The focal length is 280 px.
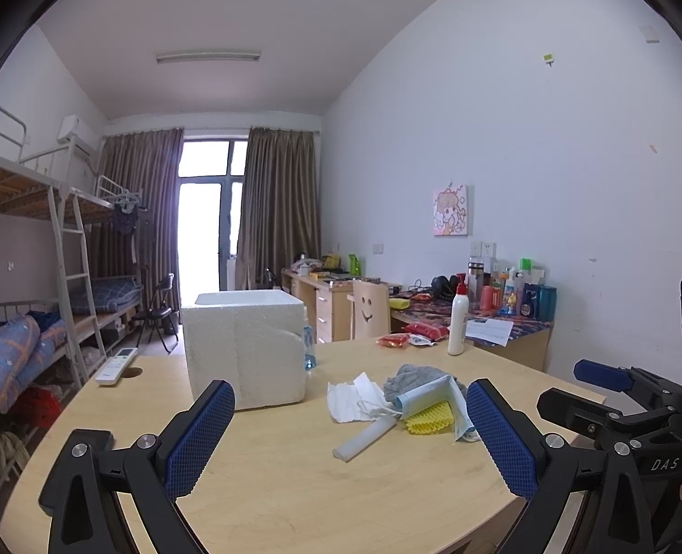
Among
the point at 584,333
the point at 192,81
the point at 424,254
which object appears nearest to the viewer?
the point at 584,333

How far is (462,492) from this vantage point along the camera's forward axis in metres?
0.21

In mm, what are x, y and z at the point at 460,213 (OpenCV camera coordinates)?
(689, -380, 1497)

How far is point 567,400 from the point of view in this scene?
10.2 centimetres

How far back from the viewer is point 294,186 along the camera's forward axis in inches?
148.36

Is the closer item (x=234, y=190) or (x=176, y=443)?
(x=176, y=443)

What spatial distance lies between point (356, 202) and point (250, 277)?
172.8 cm

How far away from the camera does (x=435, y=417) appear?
0.33m

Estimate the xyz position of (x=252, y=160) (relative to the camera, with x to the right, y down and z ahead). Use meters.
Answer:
(-1.228, -1.628, 3.521)

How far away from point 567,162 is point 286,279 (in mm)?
3179

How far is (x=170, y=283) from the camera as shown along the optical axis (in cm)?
249.3

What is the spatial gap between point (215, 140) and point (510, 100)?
147.38 inches

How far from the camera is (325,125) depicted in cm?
368.5

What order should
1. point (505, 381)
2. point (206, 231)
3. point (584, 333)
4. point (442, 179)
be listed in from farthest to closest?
1. point (206, 231)
2. point (442, 179)
3. point (584, 333)
4. point (505, 381)

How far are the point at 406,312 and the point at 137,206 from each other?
284.6cm

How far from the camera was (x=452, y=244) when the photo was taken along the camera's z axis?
157.5cm

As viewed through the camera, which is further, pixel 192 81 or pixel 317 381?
pixel 192 81

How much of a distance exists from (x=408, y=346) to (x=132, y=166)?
4088mm

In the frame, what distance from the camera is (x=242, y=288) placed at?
3611 mm

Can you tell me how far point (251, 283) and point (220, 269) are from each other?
1.764 feet

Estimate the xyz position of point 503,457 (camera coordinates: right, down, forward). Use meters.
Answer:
(0.053, 0.057, 0.065)

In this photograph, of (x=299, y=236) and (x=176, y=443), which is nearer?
(x=176, y=443)

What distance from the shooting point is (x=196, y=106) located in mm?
3023
